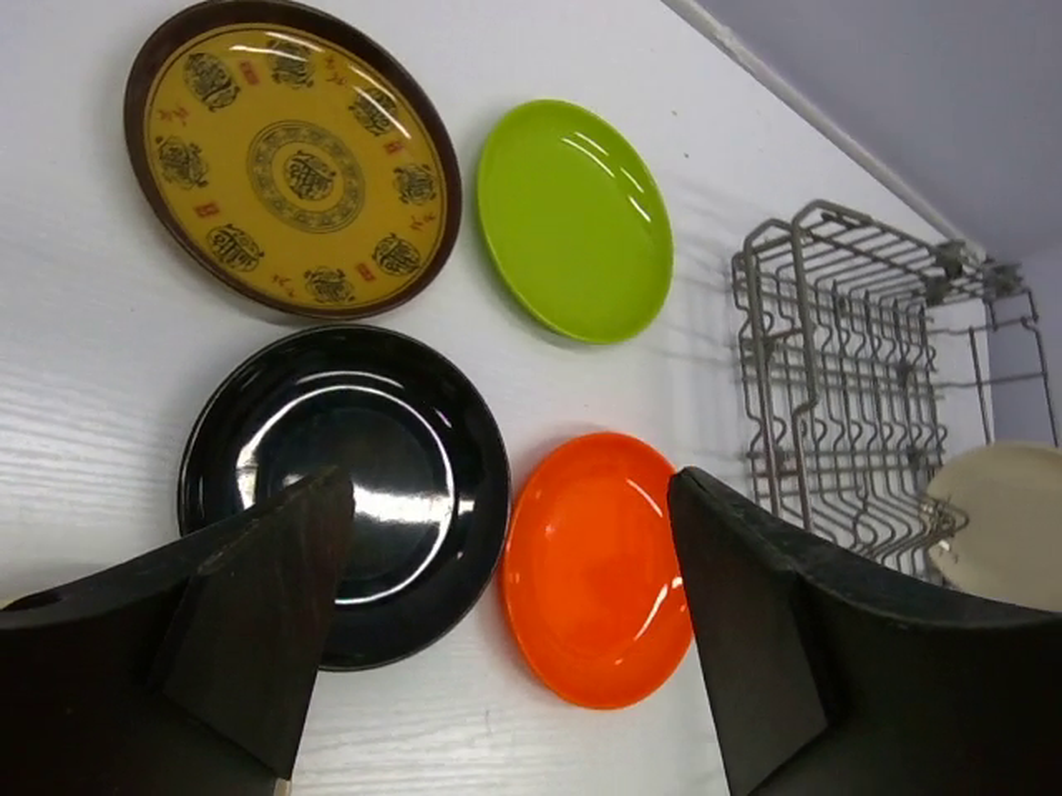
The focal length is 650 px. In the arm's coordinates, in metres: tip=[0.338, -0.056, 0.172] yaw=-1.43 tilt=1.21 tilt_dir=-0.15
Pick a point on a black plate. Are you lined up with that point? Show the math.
Black plate: at (385, 435)
Going straight down, the gripper lands at: (293, 513)
Gap right in the picture ≈ 0.039 m
Gap up in the picture ≈ 0.037 m
Picture right, in the arm's axes = (cos(yaw), sin(yaw)) = (cos(-1.43), sin(-1.43)) = (0.140, -0.990)
Picture up, in the arm's axes = (-sin(yaw), cos(yaw)) = (0.990, 0.140)
Move = gap right × picture right + gap up × picture up = 0.039 × (0.140, -0.990) + 0.037 × (0.990, 0.140) = (0.042, -0.033) m
Goal = tip + move = (0.338, -0.056) + (0.042, -0.033) = (0.380, -0.089) m
Distance to move = √(0.042² + (-0.033)²) = 0.053 m
Lined up (within 0.02 m)? 0.053 ≥ 0.02, so no
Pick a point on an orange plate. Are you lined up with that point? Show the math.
Orange plate: at (598, 574)
Going straight down, the gripper lands at: (293, 513)
Gap right in the picture ≈ 0.173 m
Gap up in the picture ≈ -0.030 m
Picture right, in the arm's axes = (cos(yaw), sin(yaw)) = (cos(-1.43), sin(-1.43)) = (0.140, -0.990)
Picture up, in the arm's axes = (-sin(yaw), cos(yaw)) = (0.990, 0.140)
Move = gap right × picture right + gap up × picture up = 0.173 × (0.140, -0.990) + (-0.030) × (0.990, 0.140) = (-0.005, -0.175) m
Goal = tip + move = (0.338, -0.056) + (-0.005, -0.175) = (0.333, -0.231) m
Distance to move = √((-0.005)² + (-0.175)²) = 0.175 m
Lined up (within 0.02 m)? 0.175 ≥ 0.02, so no
